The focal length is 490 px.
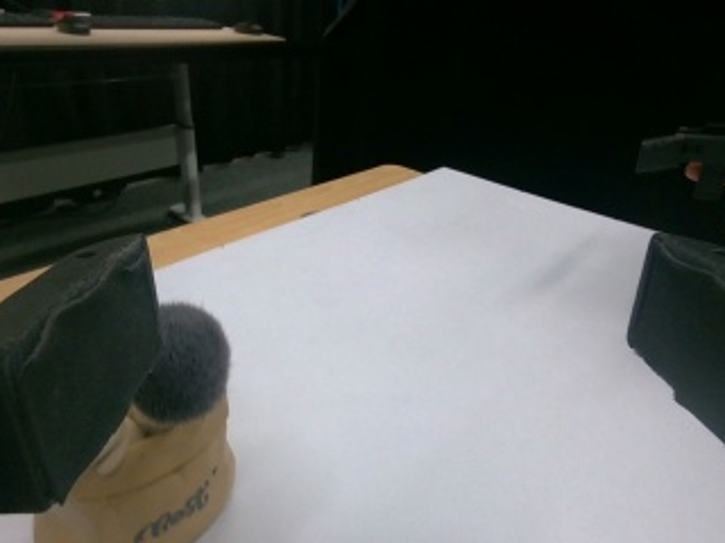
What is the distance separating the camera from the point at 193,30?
152.5 centimetres

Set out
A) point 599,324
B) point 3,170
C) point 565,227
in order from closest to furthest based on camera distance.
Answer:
point 599,324, point 565,227, point 3,170

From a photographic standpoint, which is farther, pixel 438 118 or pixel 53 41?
pixel 438 118

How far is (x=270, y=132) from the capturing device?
2.71m

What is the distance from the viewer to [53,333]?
6.2 cm

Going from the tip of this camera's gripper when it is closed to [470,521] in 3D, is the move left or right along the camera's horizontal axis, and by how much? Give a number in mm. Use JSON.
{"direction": "right", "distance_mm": 45}

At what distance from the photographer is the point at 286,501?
0.25 metres

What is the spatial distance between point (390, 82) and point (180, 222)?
1100 millimetres

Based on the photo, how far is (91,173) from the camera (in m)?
1.70

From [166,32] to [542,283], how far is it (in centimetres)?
135.3

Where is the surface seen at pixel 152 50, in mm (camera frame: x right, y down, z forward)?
(-498, -526, 1161)

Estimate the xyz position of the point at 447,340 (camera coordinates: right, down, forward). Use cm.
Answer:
(6.5, 5.3, 37.6)

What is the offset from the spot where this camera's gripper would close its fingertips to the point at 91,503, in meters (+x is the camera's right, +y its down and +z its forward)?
(-0.109, 0.083, 0.067)

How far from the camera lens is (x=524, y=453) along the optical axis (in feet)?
0.94

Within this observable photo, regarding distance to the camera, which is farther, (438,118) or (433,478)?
(438,118)

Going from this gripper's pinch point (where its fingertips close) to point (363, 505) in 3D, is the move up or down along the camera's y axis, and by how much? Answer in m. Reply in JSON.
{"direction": "down", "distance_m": 0.117}

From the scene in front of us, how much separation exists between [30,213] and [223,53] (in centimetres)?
120.6

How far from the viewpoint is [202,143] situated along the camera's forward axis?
244.7 cm

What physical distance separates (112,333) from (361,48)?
1536mm

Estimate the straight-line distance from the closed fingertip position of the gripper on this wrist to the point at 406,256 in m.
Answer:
0.38

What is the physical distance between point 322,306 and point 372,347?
6.2 cm

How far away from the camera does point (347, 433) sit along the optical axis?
28.9 cm

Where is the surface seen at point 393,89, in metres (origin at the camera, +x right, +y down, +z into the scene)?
(0.087, -0.514, 1.384)

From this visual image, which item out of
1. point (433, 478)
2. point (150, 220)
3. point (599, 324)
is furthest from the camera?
point (150, 220)

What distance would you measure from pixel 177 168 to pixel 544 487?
203.8 cm

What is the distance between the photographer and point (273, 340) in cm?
35.9

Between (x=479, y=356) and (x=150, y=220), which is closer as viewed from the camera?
(x=479, y=356)
